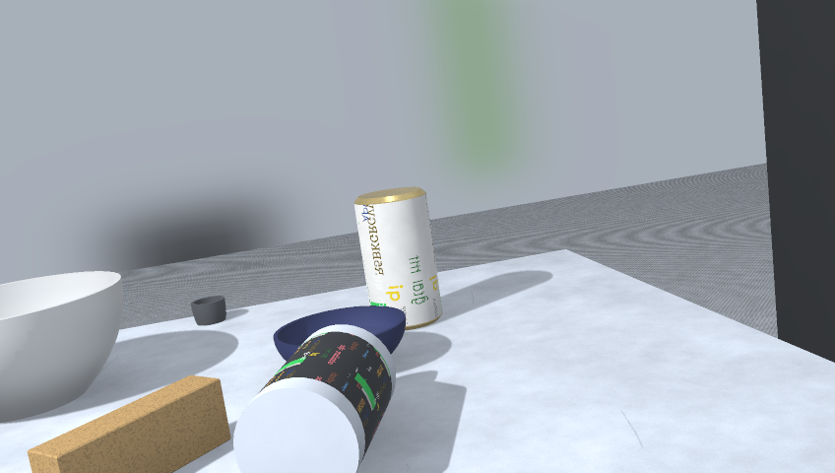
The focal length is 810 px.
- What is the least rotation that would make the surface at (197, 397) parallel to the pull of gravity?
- 0 degrees.
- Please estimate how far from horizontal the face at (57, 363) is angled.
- 65 degrees.
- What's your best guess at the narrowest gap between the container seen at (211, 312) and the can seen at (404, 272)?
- 18.5 centimeters.
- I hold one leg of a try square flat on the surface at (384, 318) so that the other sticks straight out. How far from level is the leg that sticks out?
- 18 degrees.
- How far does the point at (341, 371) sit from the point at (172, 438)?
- 12.6 centimeters.
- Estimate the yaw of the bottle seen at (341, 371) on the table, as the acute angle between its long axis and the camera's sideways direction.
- 81 degrees.
